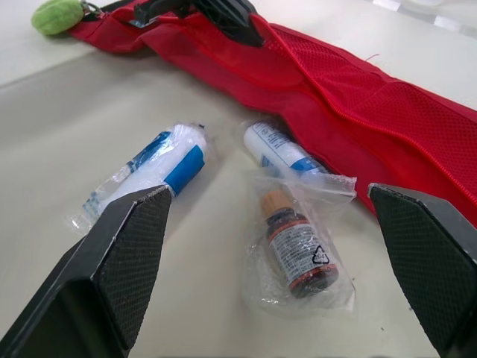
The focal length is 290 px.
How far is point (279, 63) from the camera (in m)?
0.246
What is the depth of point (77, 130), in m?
0.240
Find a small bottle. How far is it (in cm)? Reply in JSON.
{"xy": [307, 262], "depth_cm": 15.6}
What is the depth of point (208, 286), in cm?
16.3
